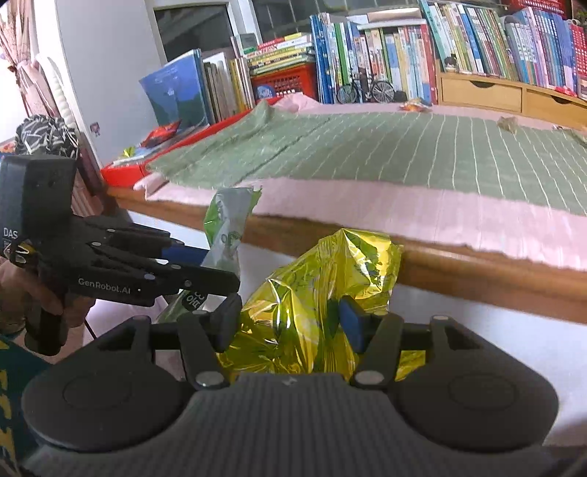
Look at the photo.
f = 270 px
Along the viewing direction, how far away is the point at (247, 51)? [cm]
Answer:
From the viewpoint of this photo, the point at (247, 51) is 78.3 cm away.
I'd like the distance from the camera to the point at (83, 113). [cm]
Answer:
The camera sees the point at (83, 113) at a depth of 53.9 cm.
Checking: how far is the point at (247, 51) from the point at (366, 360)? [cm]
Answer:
Going straight from the point at (247, 51) to the point at (366, 360) covers 98.6 cm.
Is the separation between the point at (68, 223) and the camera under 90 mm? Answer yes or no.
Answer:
no
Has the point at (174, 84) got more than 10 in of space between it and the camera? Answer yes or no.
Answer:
yes
